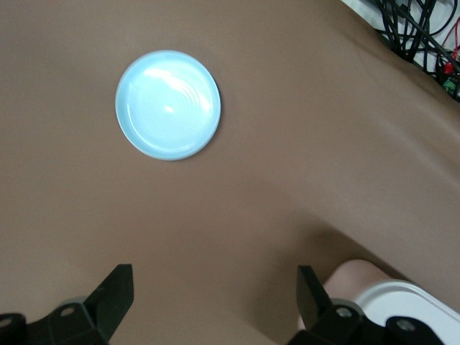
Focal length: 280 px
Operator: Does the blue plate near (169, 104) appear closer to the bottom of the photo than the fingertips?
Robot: no
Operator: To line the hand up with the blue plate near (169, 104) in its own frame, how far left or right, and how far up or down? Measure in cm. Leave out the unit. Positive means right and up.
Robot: (-10.3, 15.9)
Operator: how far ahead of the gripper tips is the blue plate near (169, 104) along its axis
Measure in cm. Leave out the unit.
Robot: 34.8
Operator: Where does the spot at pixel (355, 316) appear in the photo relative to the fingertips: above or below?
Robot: below
